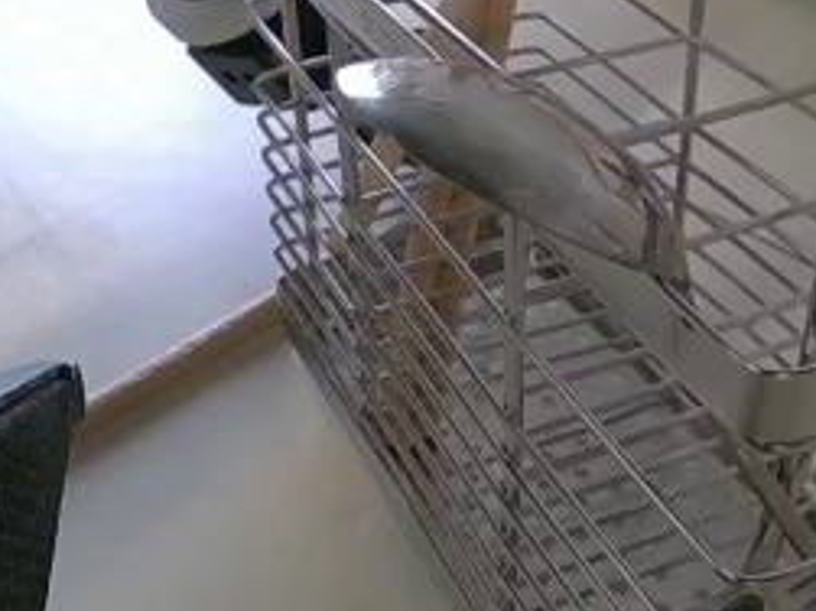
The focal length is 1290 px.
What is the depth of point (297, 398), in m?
0.363
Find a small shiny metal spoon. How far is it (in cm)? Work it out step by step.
Pixel: (502, 141)
Opposite edges: (358, 62), (678, 235)
Size in the image = √((678 - 358)² + (235 - 62)²) = 364 px
True size ≈ 4.8 cm
Distance = focal length × true size / size in the image = 1290 × 4.8 / 364 = 17.0 cm
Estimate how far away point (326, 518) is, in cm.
32.6
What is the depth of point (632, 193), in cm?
16.5
